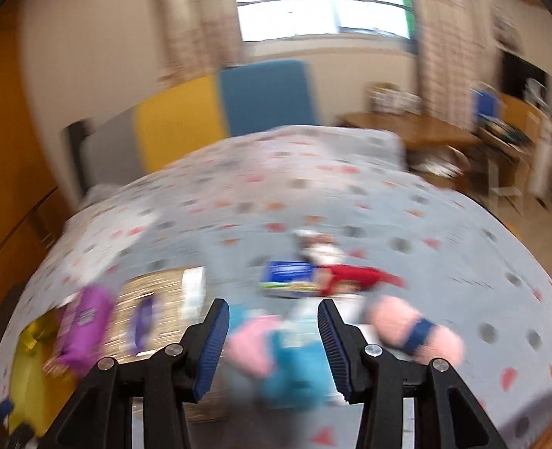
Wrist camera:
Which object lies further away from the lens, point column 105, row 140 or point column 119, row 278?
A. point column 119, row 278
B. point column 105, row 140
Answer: B
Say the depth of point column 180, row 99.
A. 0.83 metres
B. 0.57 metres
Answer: A
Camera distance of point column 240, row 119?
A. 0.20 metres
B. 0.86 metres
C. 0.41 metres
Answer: B
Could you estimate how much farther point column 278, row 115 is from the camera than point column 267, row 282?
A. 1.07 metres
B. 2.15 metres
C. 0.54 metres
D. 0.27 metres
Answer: C
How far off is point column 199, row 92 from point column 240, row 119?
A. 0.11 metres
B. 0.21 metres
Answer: B
